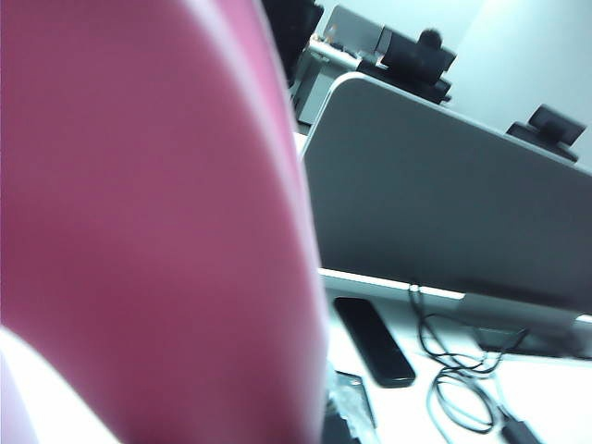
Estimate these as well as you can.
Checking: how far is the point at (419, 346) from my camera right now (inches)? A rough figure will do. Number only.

28

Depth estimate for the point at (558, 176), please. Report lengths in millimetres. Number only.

762

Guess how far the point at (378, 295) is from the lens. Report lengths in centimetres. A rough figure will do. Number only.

80

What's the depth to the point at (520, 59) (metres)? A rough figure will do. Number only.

3.59

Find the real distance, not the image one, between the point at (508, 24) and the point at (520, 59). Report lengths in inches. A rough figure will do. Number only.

16

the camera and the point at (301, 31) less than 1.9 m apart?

Nope

